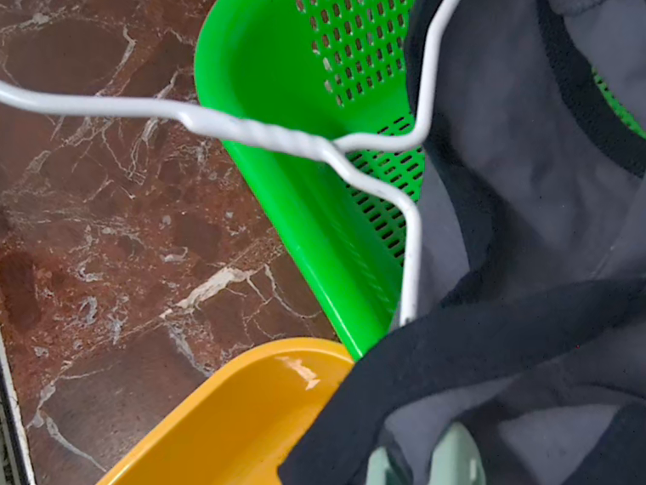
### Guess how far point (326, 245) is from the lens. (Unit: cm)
22.1 cm

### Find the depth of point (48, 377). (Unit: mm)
332 mm

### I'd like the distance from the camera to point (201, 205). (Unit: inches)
14.2 in

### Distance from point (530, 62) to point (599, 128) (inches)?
1.5 in

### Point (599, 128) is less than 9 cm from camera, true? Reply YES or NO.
NO

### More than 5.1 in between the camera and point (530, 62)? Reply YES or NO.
YES

